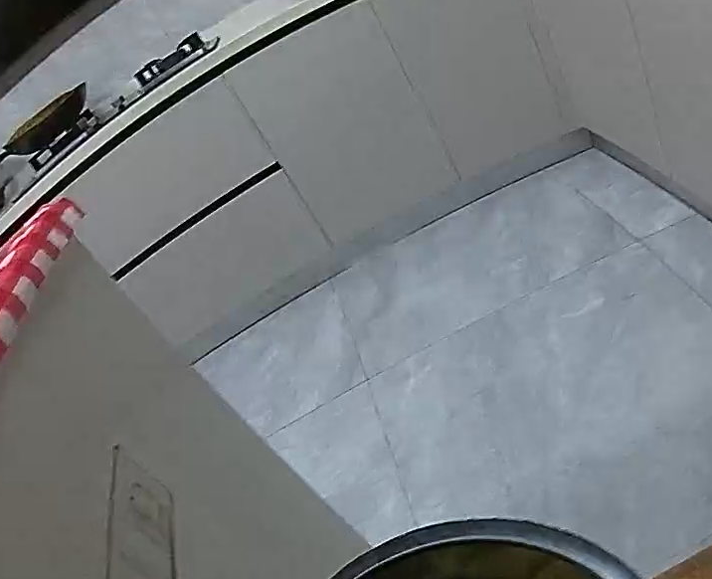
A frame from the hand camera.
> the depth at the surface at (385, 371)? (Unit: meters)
About 1.507m.
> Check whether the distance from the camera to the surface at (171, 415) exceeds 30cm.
Yes.
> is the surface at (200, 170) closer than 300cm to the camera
Yes.
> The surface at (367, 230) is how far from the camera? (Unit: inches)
About 75.1in.
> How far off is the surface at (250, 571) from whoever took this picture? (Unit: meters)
About 0.564m.
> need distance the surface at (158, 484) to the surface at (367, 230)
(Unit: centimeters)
About 145.2cm.
